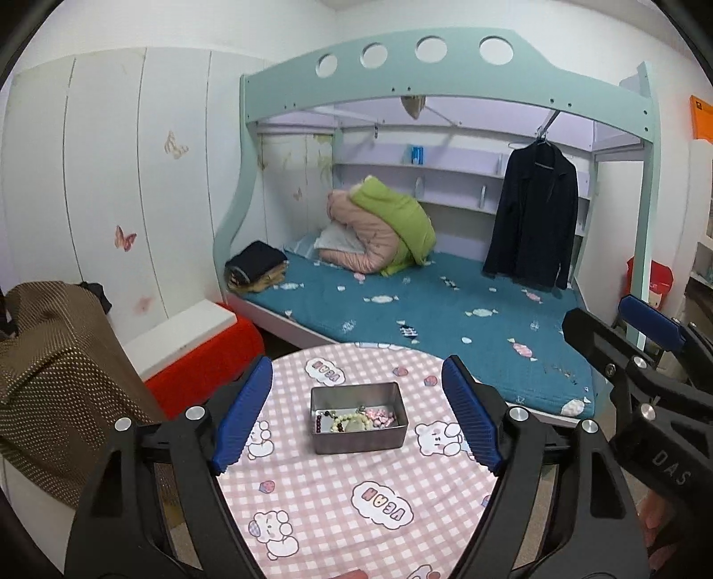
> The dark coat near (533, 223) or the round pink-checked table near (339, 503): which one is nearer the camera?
The round pink-checked table, it seems.
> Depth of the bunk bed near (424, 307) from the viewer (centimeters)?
Maybe 128 cm.
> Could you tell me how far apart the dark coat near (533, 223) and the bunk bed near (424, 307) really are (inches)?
Roughly 32 in.
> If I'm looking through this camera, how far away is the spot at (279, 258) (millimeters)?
1494 mm from the camera.
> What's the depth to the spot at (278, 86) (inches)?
Approximately 41 in.
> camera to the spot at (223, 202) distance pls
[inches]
Maybe 53 in.
